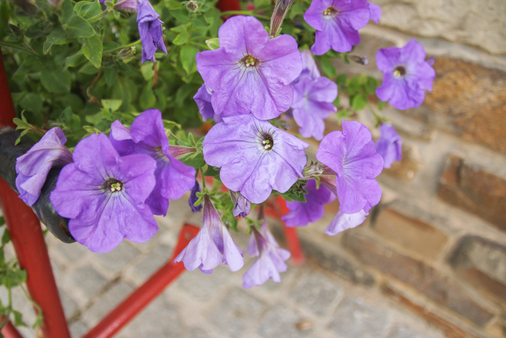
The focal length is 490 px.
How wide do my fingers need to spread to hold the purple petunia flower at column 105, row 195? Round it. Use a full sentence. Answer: The purple petunia flower at column 105, row 195 is approximately 7 centimeters in width.
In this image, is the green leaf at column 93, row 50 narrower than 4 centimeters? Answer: Yes.
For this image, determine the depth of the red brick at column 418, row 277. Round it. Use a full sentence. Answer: Relative to the camera, the red brick at column 418, row 277 sits at a depth of 74 centimeters.
